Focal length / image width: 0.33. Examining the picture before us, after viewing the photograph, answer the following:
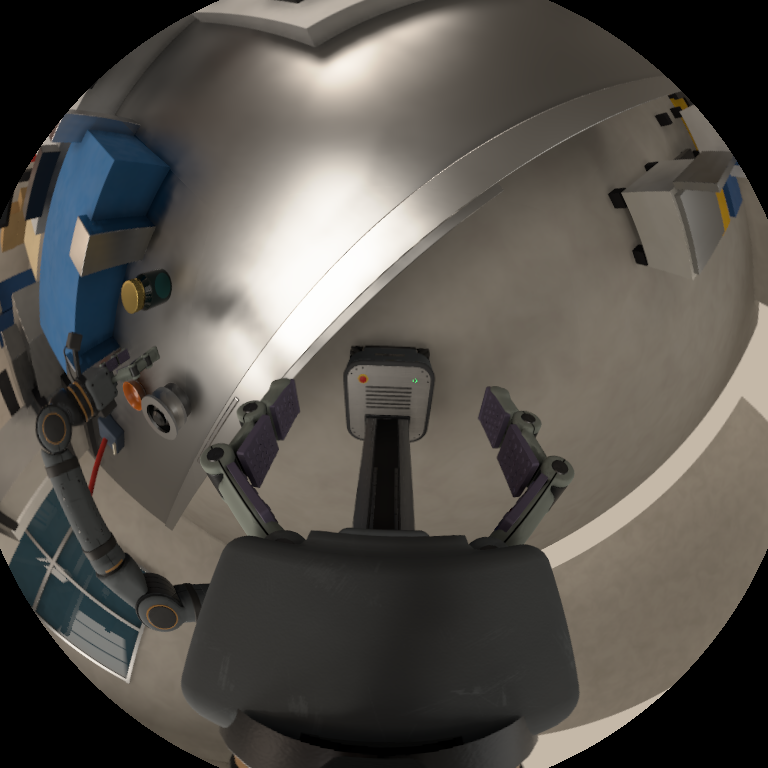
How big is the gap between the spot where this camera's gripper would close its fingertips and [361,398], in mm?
1034

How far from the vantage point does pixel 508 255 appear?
3.363 ft

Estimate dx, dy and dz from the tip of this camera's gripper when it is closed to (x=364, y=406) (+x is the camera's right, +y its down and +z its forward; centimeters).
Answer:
(-9.6, 9.8, 104.8)

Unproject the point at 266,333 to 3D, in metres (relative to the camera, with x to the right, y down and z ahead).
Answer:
(-0.198, -0.085, 0.387)

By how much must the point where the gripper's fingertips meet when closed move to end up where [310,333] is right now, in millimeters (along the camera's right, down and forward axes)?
(-118, -87, 237)

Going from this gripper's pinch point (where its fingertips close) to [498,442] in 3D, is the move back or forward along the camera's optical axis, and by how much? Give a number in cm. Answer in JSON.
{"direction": "back", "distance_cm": 2.2}

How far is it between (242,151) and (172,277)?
0.262 metres

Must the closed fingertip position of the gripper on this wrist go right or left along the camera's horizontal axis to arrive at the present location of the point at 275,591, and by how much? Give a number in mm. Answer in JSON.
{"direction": "left", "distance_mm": 24}

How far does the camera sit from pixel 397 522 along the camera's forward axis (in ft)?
2.347

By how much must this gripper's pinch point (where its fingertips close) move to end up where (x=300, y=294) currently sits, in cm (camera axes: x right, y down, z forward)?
(-13.1, -14.5, 21.5)

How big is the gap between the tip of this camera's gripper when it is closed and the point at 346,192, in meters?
0.313

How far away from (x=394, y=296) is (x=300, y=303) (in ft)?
2.903

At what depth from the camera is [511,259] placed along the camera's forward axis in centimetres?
103.3

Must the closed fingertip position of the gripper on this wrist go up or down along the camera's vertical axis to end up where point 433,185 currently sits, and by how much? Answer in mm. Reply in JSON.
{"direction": "up", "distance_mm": 276}

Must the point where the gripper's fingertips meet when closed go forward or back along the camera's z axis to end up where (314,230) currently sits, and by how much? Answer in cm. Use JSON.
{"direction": "forward", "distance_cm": 16.6}

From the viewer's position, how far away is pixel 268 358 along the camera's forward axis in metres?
0.400

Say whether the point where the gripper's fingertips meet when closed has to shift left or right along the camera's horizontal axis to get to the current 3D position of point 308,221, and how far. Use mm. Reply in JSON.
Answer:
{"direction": "left", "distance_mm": 112}

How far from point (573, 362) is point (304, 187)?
5.504 feet

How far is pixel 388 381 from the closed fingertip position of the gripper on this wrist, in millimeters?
978

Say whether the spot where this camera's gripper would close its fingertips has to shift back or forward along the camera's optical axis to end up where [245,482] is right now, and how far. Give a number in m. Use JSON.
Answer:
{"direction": "back", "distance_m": 0.068}
